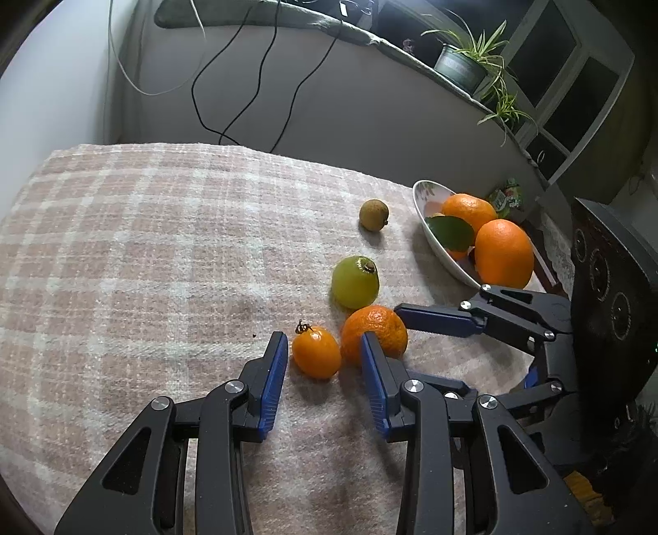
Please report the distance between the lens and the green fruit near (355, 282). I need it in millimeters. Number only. 155
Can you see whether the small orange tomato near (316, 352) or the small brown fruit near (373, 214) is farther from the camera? small brown fruit
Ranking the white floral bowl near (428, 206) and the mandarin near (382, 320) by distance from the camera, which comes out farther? white floral bowl
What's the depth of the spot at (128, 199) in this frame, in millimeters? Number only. 145
